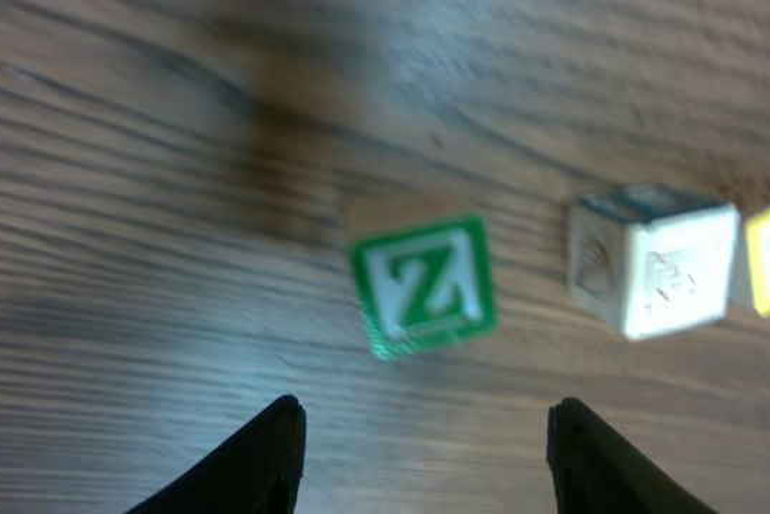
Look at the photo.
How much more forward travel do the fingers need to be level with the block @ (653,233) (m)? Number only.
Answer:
0.029
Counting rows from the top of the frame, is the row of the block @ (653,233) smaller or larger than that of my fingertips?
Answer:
smaller
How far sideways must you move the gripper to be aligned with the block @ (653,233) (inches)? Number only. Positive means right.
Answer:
2.1
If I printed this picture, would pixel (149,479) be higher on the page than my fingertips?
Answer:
no
